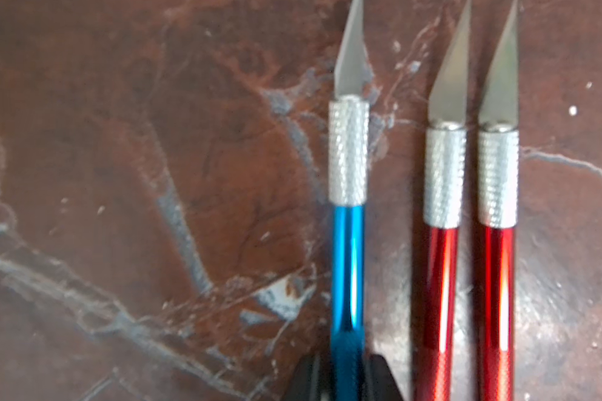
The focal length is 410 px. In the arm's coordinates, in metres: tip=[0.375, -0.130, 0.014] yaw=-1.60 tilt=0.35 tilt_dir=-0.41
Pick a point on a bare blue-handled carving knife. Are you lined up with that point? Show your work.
Bare blue-handled carving knife: pixel (347, 274)
Spot straight below the gripper: (341, 375)
Gap right in the picture ≈ 0.000 m
Gap up in the picture ≈ 0.024 m
Picture right, in the arm's axes = (cos(yaw), sin(yaw)) = (cos(-1.60), sin(-1.60)) = (-0.029, -1.000)
Picture up, in the arm's axes = (-sin(yaw), cos(yaw)) = (1.000, -0.029)
Move = gap right · picture right + gap up · picture up = 0.000 · (-0.029, -1.000) + 0.024 · (1.000, -0.029) = (0.024, -0.001) m
Target = tip + move = (0.375, -0.130) + (0.024, -0.001) = (0.399, -0.131) m
Distance to move = √(0.024² + (-0.001)²) = 0.024 m
Lined up (within 0.02 m)? 0.024 ≥ 0.02, so no
